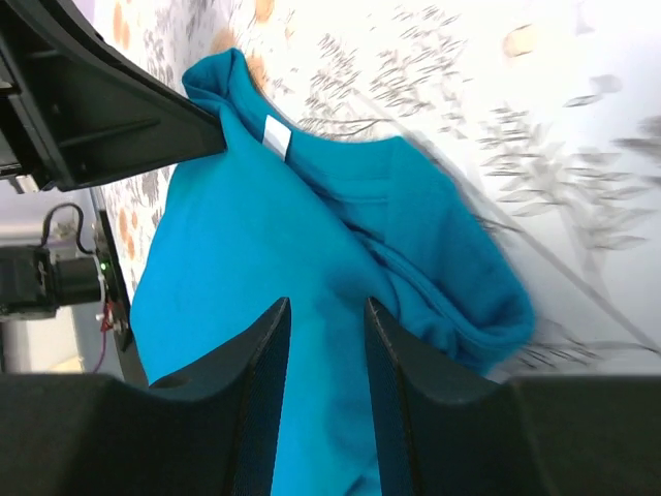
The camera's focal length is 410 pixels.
which way to nudge the arm for the white label near <276, 133>, left or right
Format: JSON
Answer:
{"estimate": "left"}
What's the distance between the gripper's fingertips and the teal fabric near <334, 226> in cm? Format: JSON
Answer:
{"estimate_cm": 3}
In the direction the gripper is pointing, how far off is the white label near <276, 133> in cm? Format: JSON
Answer:
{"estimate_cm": 9}
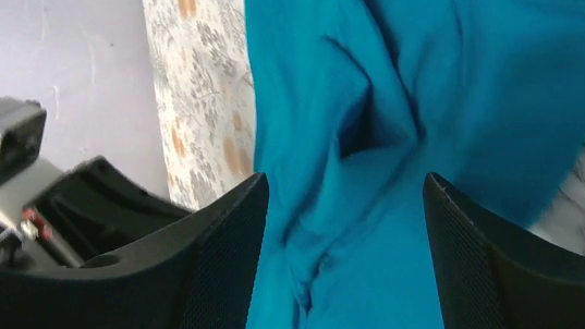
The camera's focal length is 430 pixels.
which way to nudge the arm for the teal fabric near <455, 38>, left or right
Format: JSON
Answer:
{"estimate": "right"}
In the direction the gripper is pointing, how far off is the teal fabric near <455, 38> in cm? Format: JSON
Answer:
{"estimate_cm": 4}
